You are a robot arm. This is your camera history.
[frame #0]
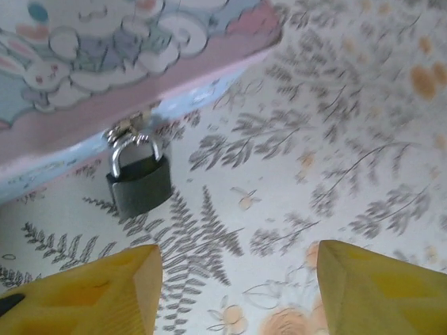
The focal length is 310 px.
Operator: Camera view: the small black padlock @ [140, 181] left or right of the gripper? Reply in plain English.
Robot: Pretty sure it's left.
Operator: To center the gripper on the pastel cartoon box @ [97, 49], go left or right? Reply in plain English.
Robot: Left!
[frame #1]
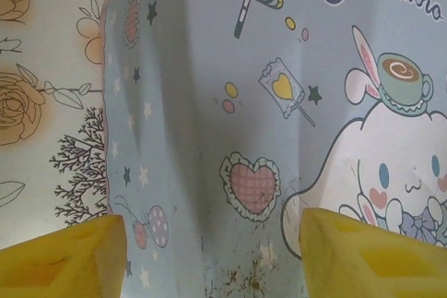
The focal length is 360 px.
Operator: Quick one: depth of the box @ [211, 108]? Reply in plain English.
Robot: Estimated at 84 mm.
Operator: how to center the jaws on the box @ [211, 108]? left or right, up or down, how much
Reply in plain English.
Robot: The move is 0 mm to the left and 33 mm up.
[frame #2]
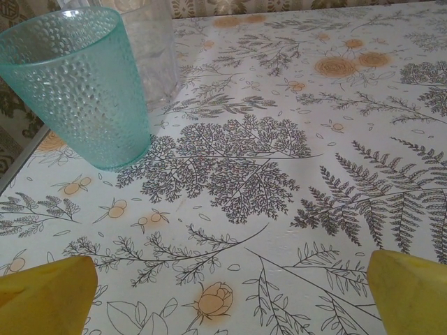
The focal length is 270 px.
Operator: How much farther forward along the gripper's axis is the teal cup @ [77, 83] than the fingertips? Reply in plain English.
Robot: 83 mm ahead.
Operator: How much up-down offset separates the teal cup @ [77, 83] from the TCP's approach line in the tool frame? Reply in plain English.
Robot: Moving 49 mm up aligns it.
